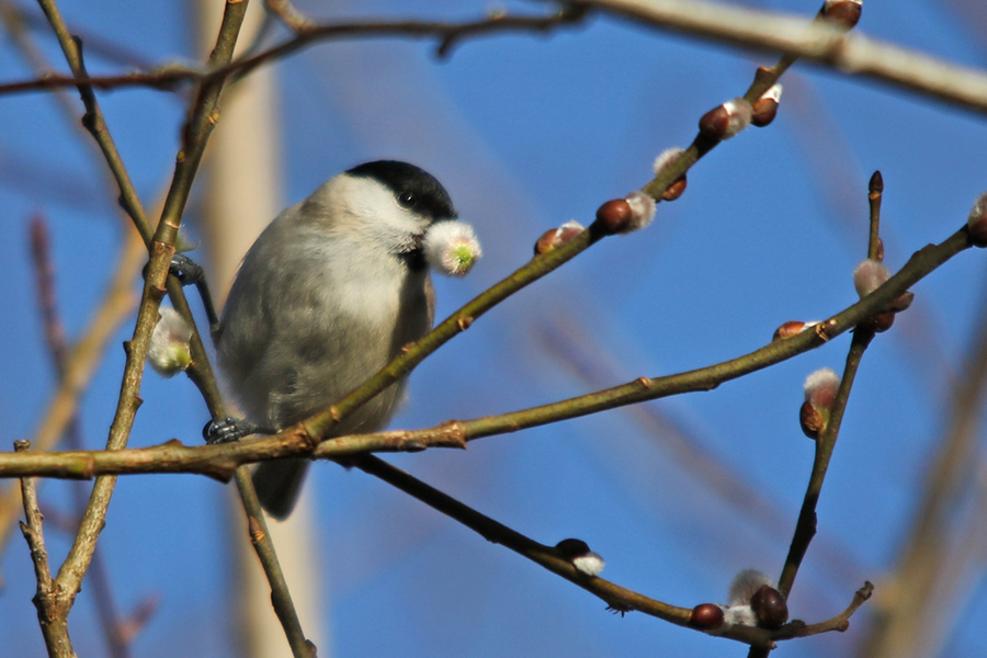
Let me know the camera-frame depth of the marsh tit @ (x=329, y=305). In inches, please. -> 14.6 in
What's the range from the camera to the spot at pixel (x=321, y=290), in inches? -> 14.6 in
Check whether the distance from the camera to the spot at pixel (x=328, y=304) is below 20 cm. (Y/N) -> N
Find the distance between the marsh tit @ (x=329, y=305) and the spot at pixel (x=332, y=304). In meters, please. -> 0.001 m
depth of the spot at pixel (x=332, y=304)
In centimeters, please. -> 37.1 cm
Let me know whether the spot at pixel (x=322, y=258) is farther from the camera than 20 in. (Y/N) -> N
